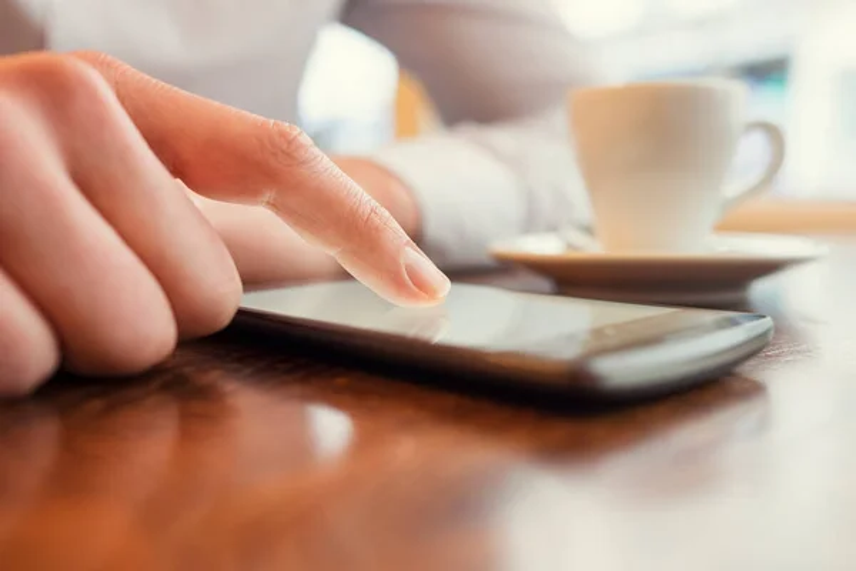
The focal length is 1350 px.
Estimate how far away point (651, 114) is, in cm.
49.0
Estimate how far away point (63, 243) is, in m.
0.323
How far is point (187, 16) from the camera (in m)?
0.640
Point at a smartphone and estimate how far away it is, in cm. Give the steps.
Position in the image: (522, 337)
Edges: (240, 311), (758, 350)
Size in the image = √((758 - 240)² + (350 - 311)²) = 519 px
Real size ≈ 12.3 cm
Depth = focal length × real size / size in the image = 1350 × 12.3 / 519 = 32.0 cm
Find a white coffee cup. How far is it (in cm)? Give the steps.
Position in the image: (664, 159)
Edges: (587, 182), (778, 127)
Size in the image = √((778 - 587)² + (182 - 127)²) = 199 px
Real size ≈ 7.4 cm
Depth = focal length × real size / size in the image = 1350 × 7.4 / 199 = 50.2 cm
